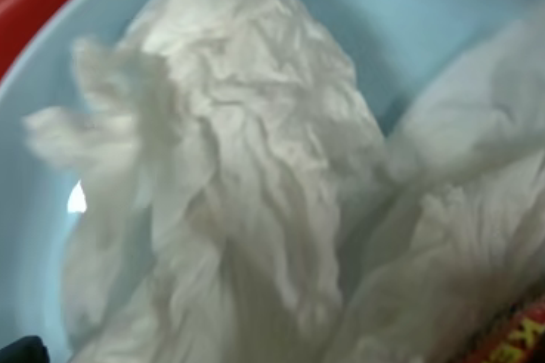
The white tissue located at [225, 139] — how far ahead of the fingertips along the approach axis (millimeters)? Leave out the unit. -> 8
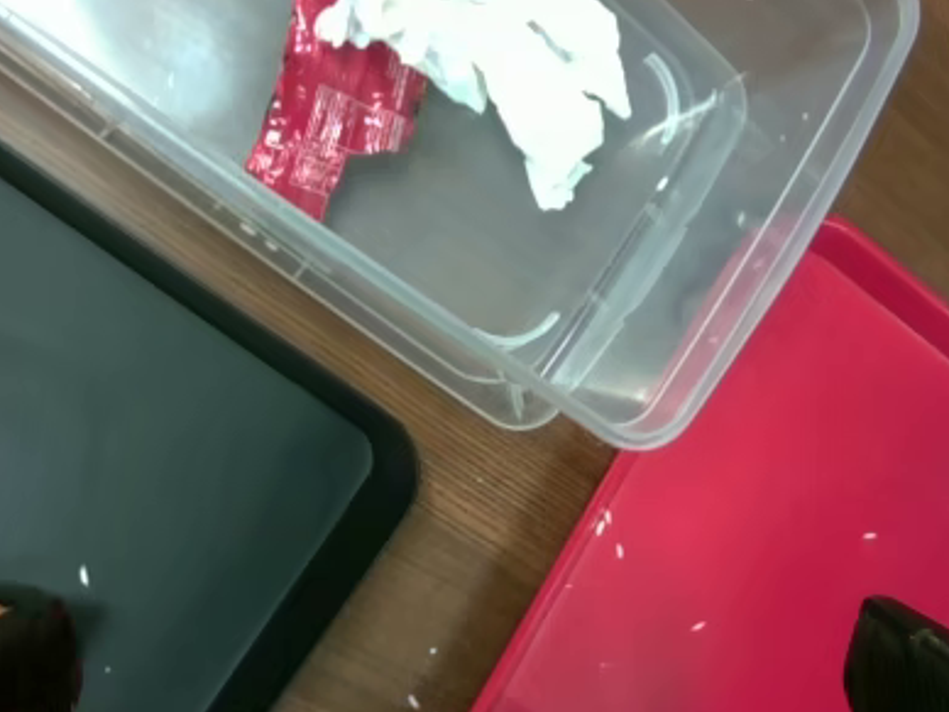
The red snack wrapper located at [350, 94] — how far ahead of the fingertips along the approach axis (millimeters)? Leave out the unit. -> 230
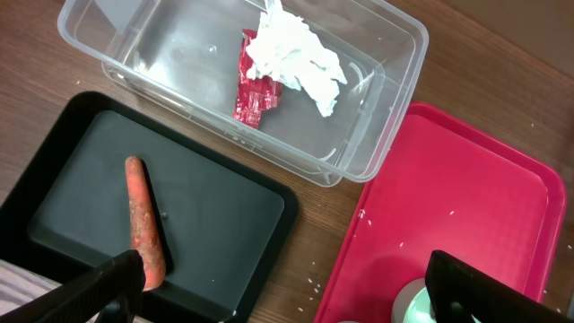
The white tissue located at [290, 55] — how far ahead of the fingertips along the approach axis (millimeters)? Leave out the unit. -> 292
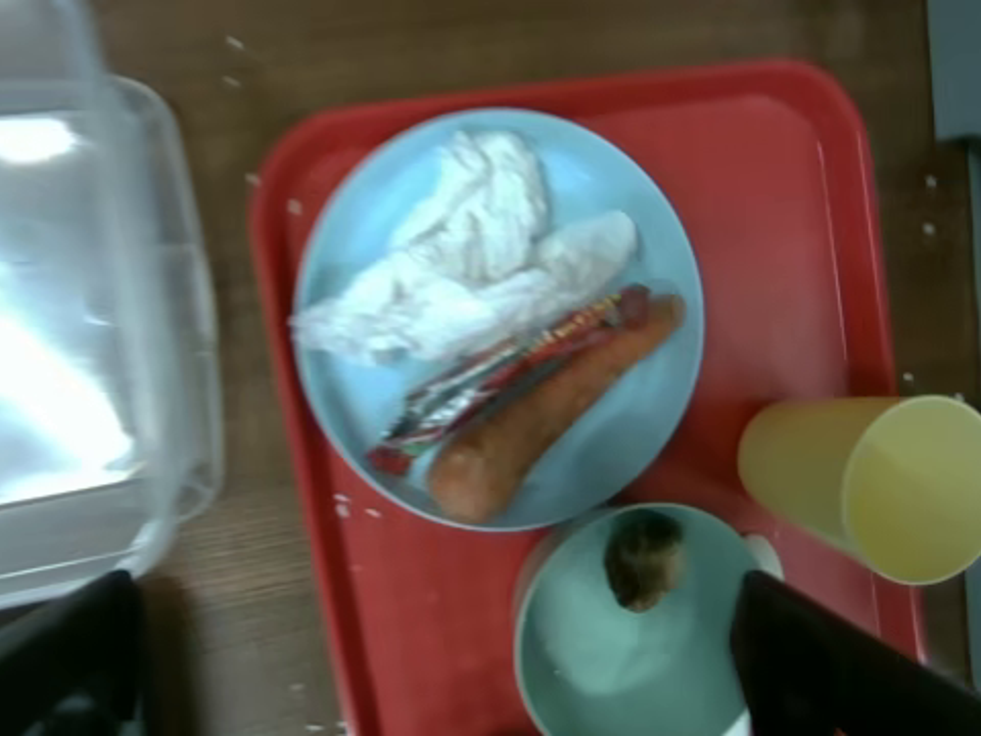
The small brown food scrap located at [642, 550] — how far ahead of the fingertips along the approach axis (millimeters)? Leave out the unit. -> 164
